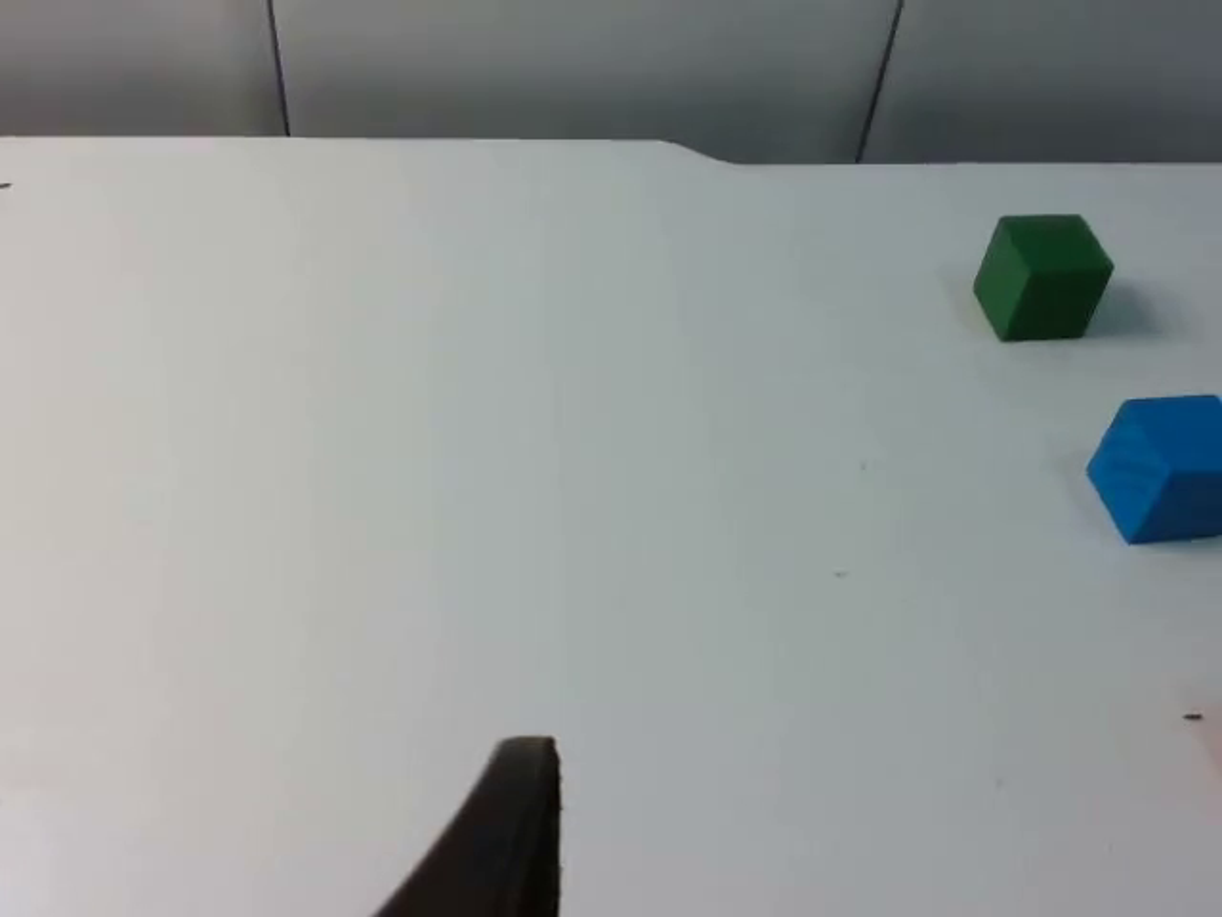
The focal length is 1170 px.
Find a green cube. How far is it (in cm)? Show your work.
Position in the image: (1045, 277)
Endpoints: (974, 280), (1111, 274)
Size in the image = sqrt((1111 - 974)^2 + (280 - 274)^2) = 137 px
Real size ≈ 7.5 cm
Depth = focal length * real size / size in the image = 1170 * 7.5 / 137 = 64.1 cm
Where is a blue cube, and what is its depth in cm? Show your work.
Position in the image: (1163, 469)
Endpoints: (1154, 398), (1154, 543)
Size in the image = 543 - 398 = 145 px
Real size ≈ 7.0 cm
Depth = focal length * real size / size in the image = 1170 * 7.0 / 145 = 56.5 cm
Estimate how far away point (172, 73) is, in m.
0.776
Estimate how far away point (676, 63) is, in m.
0.795
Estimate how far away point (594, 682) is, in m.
0.494
